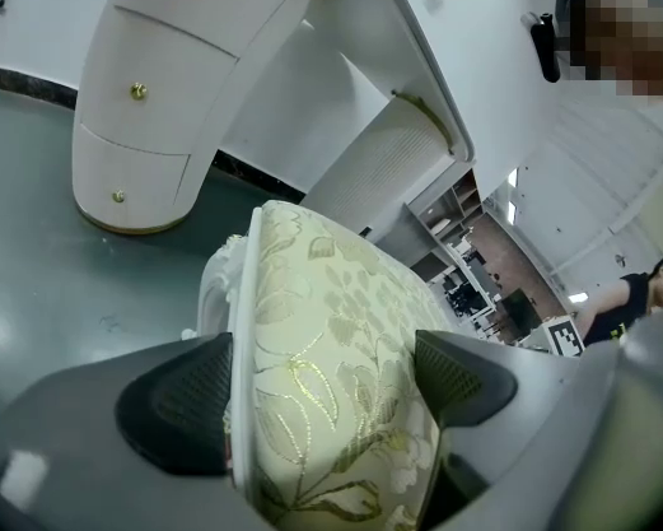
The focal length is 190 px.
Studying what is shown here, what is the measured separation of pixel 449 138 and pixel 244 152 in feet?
2.815

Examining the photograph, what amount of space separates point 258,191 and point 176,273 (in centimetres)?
64.1

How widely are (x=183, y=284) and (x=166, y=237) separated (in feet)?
0.513

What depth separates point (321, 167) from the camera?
96.4 centimetres

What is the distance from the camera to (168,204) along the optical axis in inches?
15.02

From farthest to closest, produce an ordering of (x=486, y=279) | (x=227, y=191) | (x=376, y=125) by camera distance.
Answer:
(x=486, y=279) > (x=227, y=191) > (x=376, y=125)

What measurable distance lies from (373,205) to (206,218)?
0.607 m

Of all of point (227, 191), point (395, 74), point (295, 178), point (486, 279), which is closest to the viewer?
point (395, 74)

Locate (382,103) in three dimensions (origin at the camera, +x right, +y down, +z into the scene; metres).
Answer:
(0.265, -0.801, 0.751)

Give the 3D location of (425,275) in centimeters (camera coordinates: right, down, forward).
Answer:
(95.8, 11.7, 186.6)

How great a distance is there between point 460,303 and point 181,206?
5060 mm

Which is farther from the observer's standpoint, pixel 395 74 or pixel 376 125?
pixel 376 125

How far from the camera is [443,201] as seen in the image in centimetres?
157.8

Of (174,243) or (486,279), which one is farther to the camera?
(486,279)

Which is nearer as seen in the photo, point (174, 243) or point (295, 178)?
point (174, 243)

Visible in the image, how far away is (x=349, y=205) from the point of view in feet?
2.223

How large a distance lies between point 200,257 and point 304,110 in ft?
2.461

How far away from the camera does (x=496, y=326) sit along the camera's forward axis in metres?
4.732

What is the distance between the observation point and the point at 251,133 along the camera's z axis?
69.6 centimetres

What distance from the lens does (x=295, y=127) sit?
29.34 inches

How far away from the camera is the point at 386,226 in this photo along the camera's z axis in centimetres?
160.0

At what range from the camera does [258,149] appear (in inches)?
30.45

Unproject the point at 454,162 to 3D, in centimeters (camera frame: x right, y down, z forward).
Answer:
(98.5, -78.6, 123.6)
